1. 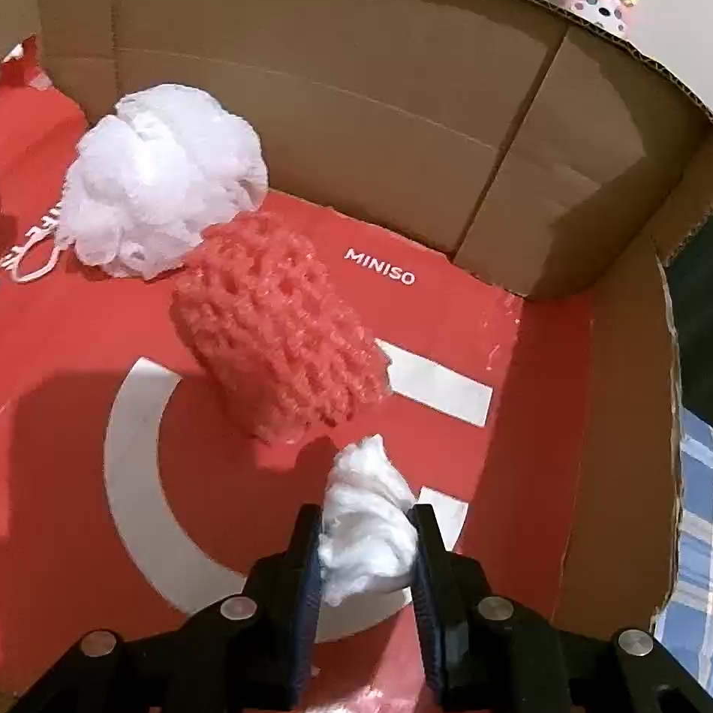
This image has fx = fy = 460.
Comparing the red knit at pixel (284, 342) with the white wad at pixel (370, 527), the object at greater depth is the red knit.
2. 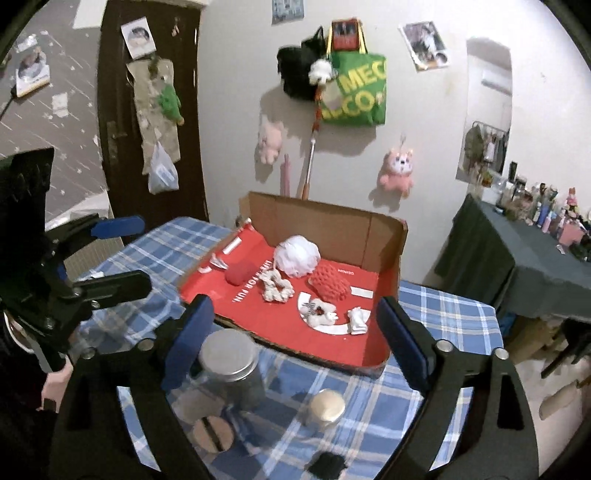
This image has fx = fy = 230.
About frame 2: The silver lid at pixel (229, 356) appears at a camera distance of 19.0 centimetres.
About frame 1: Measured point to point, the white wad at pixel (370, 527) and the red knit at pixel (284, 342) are 6.0 centimetres apart.
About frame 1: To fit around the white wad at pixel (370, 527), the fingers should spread 2.1 centimetres.
